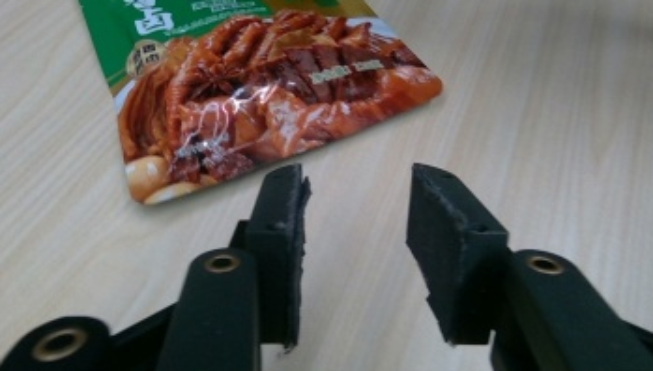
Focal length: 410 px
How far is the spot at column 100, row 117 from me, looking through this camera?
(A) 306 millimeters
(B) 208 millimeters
B

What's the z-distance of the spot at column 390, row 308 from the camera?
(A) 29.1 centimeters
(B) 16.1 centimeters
B

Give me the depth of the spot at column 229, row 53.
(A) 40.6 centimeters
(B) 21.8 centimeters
B

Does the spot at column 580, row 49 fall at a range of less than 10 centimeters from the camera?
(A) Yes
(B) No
B

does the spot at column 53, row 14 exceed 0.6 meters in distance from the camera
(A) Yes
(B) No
B

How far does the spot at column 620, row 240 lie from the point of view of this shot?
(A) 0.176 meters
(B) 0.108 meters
A

